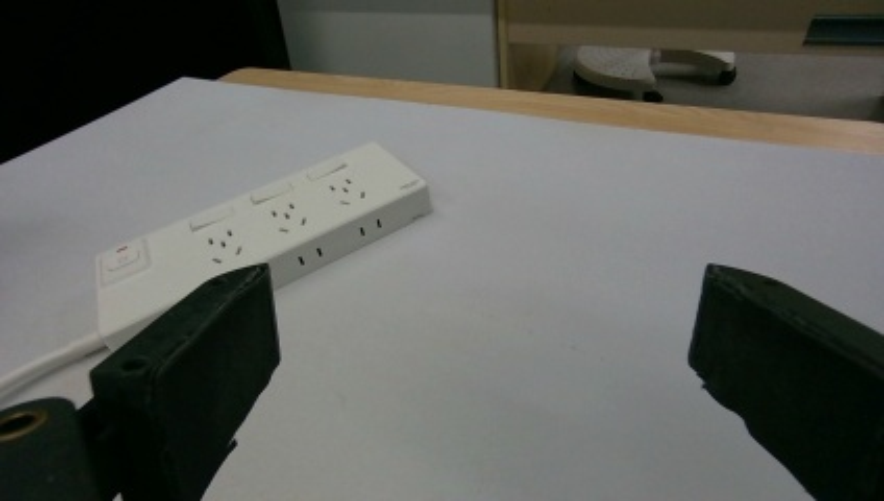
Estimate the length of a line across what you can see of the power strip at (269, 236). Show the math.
Actual size: about 21.0 cm
Opposite edges: (99, 307), (417, 176)
Apparent size = sqrt((417 - 99)^2 + (307 - 176)^2) = 344 px
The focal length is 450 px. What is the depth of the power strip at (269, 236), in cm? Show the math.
Distance = focal length * actual size / apparent size = 450 * 21.0 / 344 = 27.5 cm
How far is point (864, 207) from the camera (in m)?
0.280
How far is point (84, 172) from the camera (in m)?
0.448
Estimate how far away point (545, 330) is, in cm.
23.9
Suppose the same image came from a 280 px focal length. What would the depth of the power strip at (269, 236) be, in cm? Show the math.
Distance = focal length * actual size / apparent size = 280 * 21.0 / 344 = 17.1 cm
